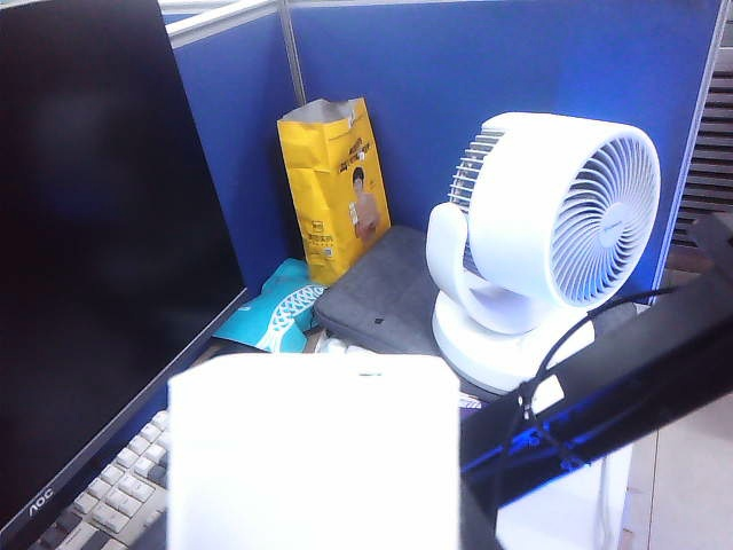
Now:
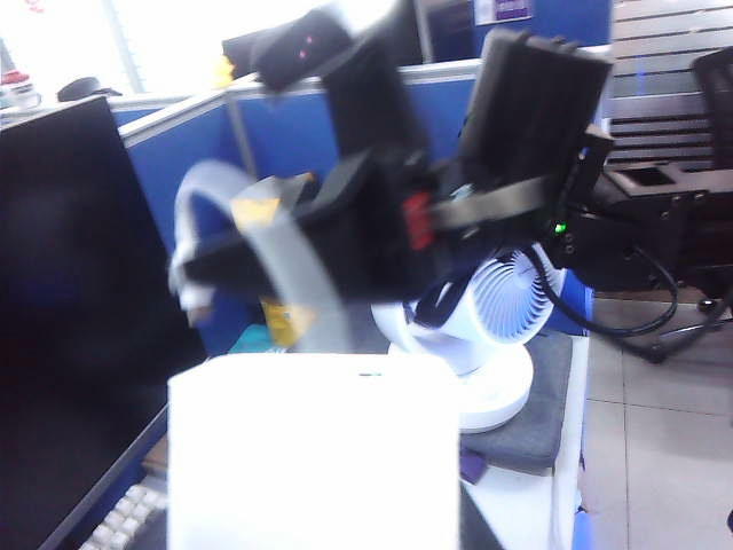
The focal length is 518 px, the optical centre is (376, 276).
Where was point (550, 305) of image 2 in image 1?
[629, 268]
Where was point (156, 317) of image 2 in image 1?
[193, 240]
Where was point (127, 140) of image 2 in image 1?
[171, 42]
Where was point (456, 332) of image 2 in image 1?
[517, 288]
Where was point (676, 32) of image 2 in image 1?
out of view
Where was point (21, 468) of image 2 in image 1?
[42, 388]
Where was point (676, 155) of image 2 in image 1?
out of view
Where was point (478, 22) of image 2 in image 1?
out of view
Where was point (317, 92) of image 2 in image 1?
[383, 3]
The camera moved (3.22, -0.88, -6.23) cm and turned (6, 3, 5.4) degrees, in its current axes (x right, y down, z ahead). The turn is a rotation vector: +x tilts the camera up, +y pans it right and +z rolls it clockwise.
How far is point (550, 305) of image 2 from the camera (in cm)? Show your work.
Same point in image 1: (629, 268)
Lens distortion: small
Without the rotation = (629, 268) rotated by (-6, -3, -5.4) degrees = (597, 300)
Disparity in x = 597 − 550 = 47 px
Pixels from centre = 597 − 376 = 221 px
Depth = (focal length × move right − pixels from centre × move ahead) / disparity = (518 × 3.22 − 221 × (-6.23)) / 47 = (1667.96 − (-1376.83)) / 47 = 3044.79 / 47 = 64.8 cm
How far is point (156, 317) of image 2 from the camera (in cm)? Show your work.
Same point in image 1: (193, 240)
Lens distortion: small
Without the rotation = (193, 240) rotated by (-6, -3, -5.4) degrees = (162, 313)
Disparity in x = 162 − 156 = 6 px, too small to triangulate
Estimated depth ≈ 61.9 cm
